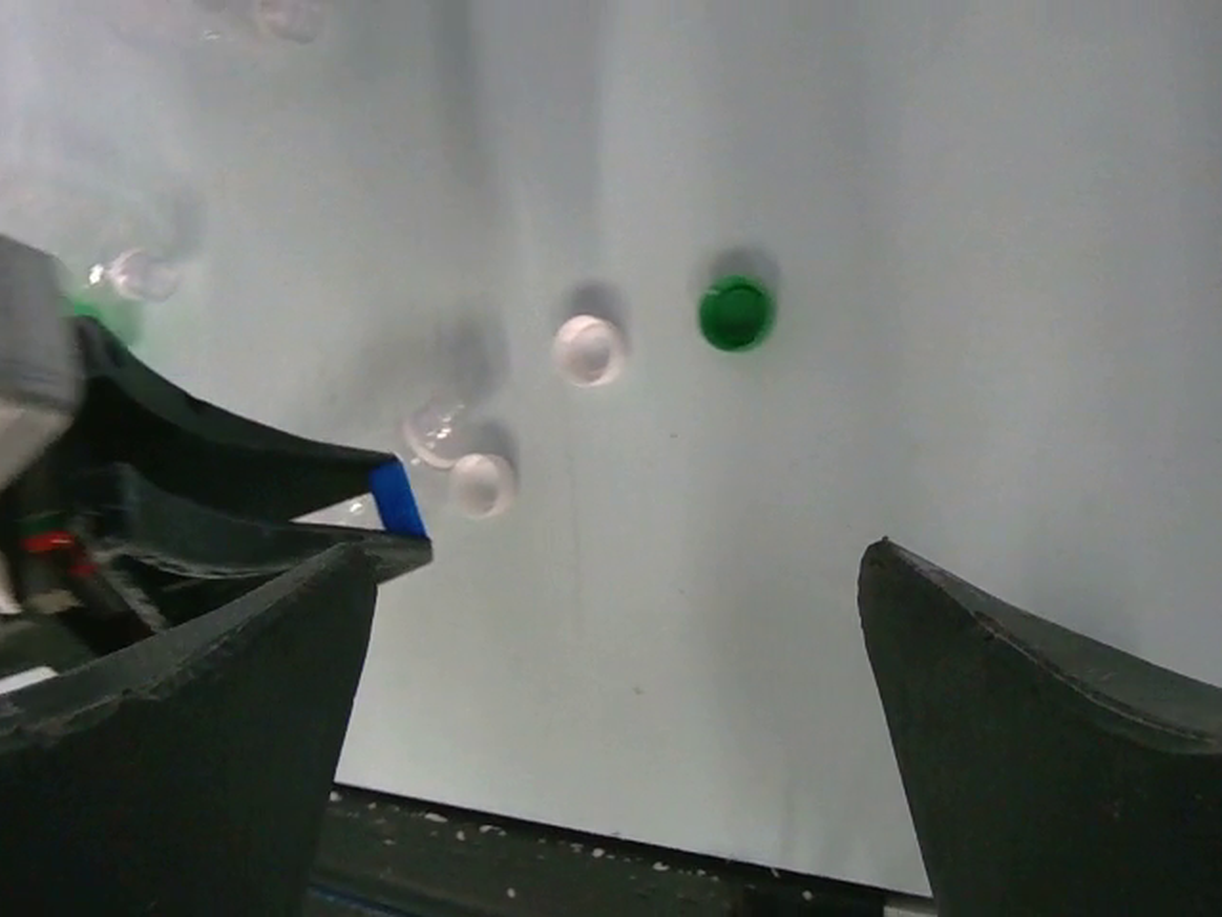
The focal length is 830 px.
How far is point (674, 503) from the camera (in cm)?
35.8
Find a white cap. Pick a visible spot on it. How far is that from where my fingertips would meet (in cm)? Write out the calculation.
Where the fingertips would meet: pixel (612, 558), depth ≈ 14.9 cm
White cap: pixel (589, 342), depth ≈ 36.9 cm
Forward = object depth − fingertip depth = 36.9 − 14.9 = 22.0 cm
Right of the fingertips ≈ -1.2 cm
Down from the fingertips ≈ -7.0 cm
Straight-line distance = √(forward² + right² + down²) = √(22.0² + (-1.2)² + (-7.0)²) = 23.1 cm
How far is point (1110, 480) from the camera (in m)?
0.278
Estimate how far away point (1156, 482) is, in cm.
27.1
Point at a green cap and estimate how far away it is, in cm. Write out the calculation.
Location: (736, 306)
Edge pixels: (699, 313), (774, 313)
Size in pixels = 774 − 699 = 75 px
True size ≈ 3.1 cm
Distance from the camera = focal length × true size ÷ size in pixels = 830 × 3.1 ÷ 75 = 34.3 cm
